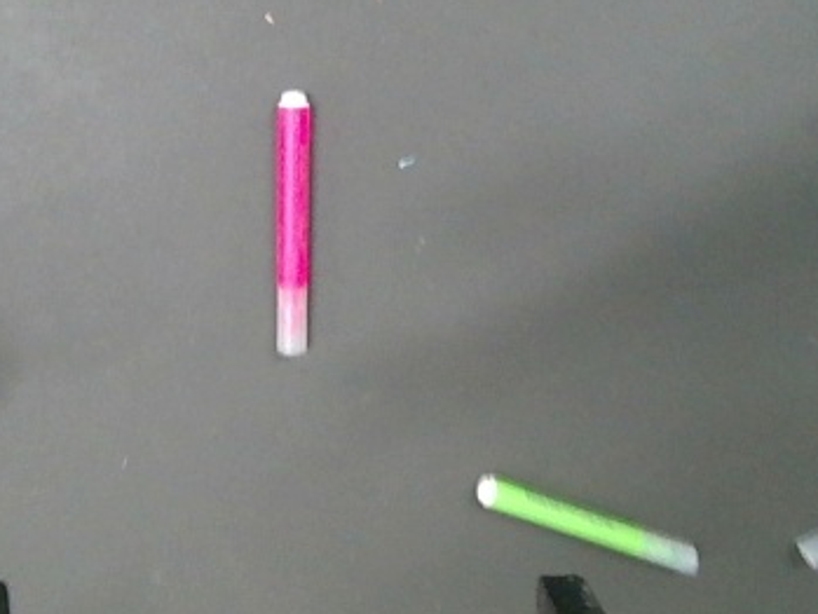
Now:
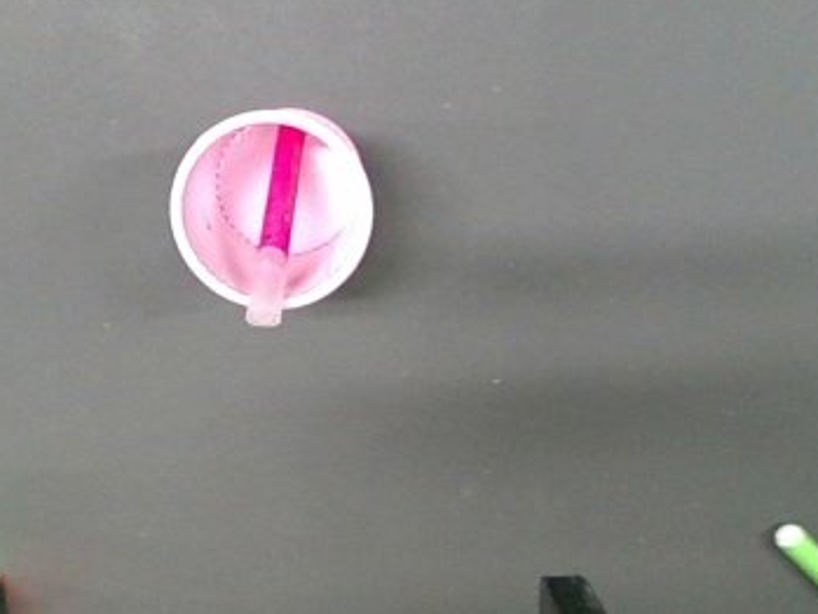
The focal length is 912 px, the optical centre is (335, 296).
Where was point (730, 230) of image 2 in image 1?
[267, 226]
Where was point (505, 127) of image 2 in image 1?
out of view
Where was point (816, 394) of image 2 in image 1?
[442, 344]
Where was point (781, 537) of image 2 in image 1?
[482, 496]
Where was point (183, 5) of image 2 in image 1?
out of view
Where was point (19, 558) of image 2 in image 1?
out of view
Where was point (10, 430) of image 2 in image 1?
out of view
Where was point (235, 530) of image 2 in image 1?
out of view
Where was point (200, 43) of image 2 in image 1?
out of view
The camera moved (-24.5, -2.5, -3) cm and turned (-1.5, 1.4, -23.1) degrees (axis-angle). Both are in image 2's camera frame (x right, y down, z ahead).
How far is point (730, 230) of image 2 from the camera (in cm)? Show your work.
Match in image 1: (267, 226)
Lens distortion: small
Corrected for the turn = (267, 226) rotated by (1.5, -1.4, 23.1) degrees = (283, 177)
Disparity in x = 283 − 730 = -447 px
Pixels from centre = 283 − 335 = -52 px
Depth = (focal length × move right − pixels from centre × move ahead) ÷ disparity = (912 × (-24.5) − (-52) × (-3)) ÷ (-447) = (-22344 − 156) ÷ (-447) = -22500 ÷ (-447) = 50.3 cm
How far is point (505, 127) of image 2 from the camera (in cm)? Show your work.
Match in image 1: out of view, so can't triangulate
Estimated depth ≈ 48.9 cm
